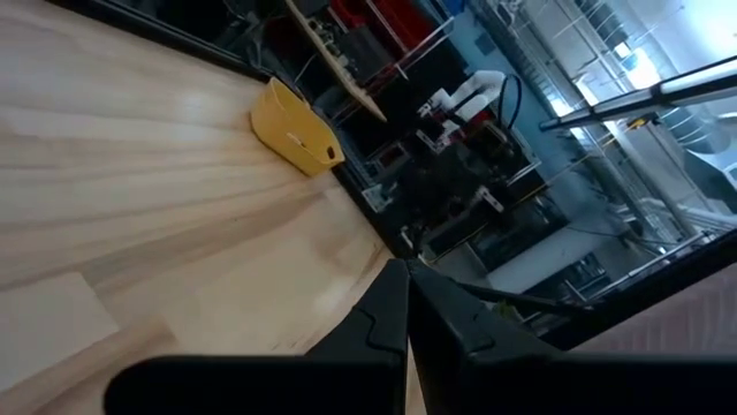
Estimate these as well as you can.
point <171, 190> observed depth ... 0.314 m
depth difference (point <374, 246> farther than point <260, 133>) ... 0.134 m
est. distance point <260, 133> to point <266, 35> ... 3.220 m
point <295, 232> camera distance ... 0.451 m
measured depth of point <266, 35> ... 3.292 m
